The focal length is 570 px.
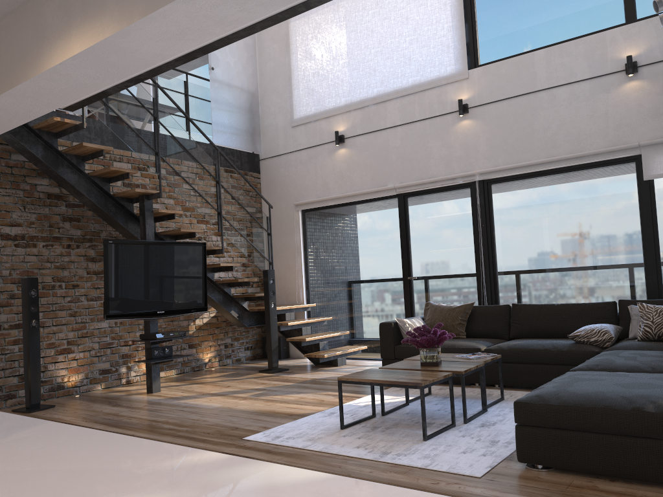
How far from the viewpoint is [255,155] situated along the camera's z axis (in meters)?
8.33

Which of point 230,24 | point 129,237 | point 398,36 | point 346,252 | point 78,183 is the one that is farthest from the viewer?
point 346,252

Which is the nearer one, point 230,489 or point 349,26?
point 230,489

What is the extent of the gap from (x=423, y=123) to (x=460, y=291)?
6.65 feet

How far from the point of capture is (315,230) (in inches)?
309

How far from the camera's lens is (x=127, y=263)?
17.8ft

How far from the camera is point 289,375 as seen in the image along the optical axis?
639 cm

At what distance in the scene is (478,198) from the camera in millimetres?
6406

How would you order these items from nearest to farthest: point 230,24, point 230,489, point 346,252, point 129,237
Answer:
point 230,489, point 230,24, point 129,237, point 346,252

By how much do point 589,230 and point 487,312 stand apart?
4.28ft

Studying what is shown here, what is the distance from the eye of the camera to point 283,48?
8.12 meters

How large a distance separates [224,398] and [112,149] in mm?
2575

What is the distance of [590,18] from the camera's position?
5.75 m

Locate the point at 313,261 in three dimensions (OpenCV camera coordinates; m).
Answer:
(-0.24, 0.05, 7.86)

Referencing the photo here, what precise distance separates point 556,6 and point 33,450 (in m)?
6.41

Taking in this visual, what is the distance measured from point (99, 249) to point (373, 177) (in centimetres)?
333

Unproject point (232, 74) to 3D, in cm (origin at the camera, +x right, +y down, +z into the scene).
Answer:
(-138, -254, 798)

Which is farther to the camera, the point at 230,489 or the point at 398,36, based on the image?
the point at 398,36

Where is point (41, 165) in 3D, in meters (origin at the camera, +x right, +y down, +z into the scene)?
(-2.70, -0.86, 5.35)

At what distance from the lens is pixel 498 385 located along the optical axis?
198 inches

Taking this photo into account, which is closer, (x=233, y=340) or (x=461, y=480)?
(x=461, y=480)

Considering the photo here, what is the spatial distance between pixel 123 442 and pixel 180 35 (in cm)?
225

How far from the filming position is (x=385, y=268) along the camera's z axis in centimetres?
717
